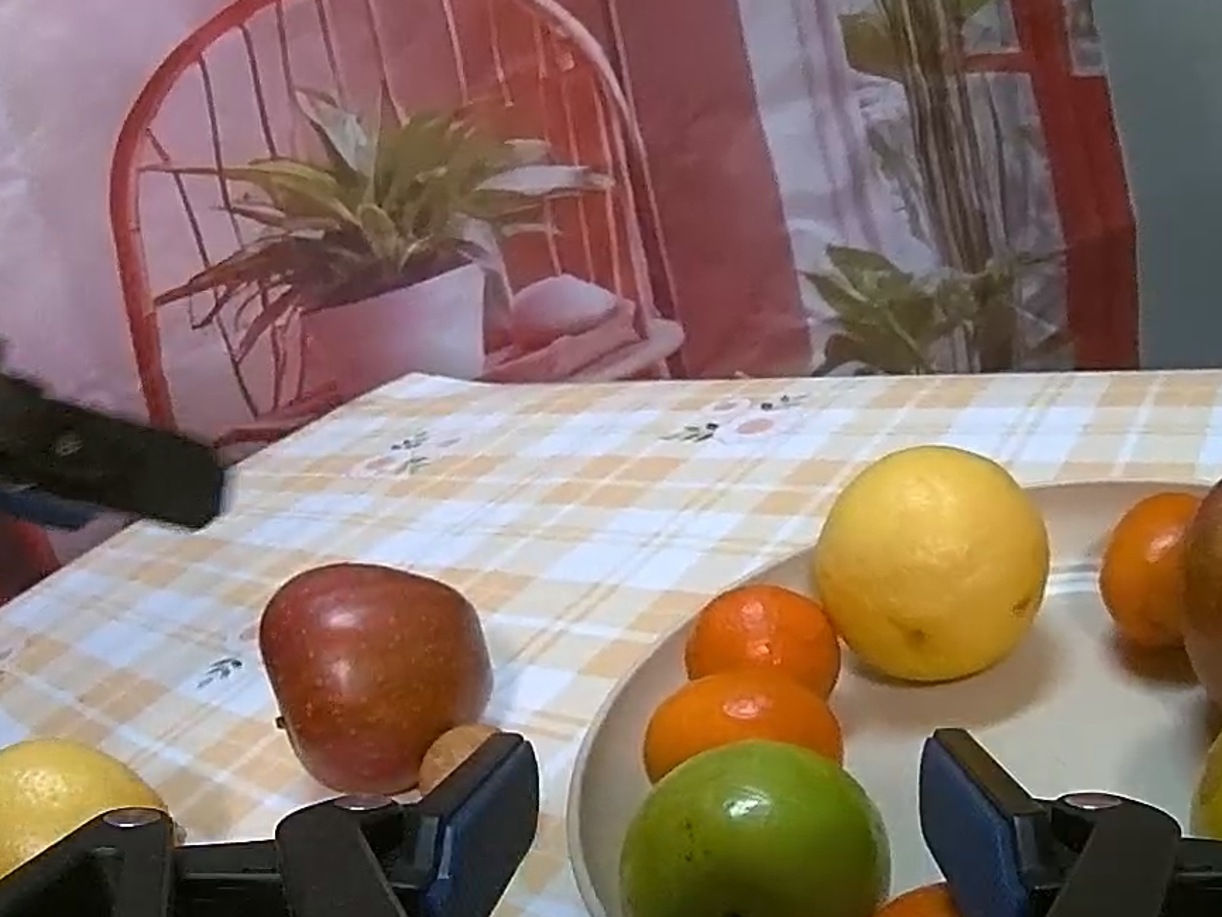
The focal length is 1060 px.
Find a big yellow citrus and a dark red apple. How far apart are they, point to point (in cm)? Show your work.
Big yellow citrus: at (934, 562), depth ≈ 22.5 cm
Dark red apple: at (370, 655), depth ≈ 23.6 cm
Offset across the image ≈ 13.0 cm
Depth offset = 23.6 - 22.5 = 1.1 cm
Distance = √(offset across the image² + depth offset²) = √(13.0² + 1.1²) = 13.0 cm
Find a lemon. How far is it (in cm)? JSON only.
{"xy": [43, 811], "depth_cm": 20.1}
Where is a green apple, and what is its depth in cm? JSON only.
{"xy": [752, 875], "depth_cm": 15.3}
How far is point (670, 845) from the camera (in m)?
0.160
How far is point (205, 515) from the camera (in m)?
0.199
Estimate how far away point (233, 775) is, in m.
0.288
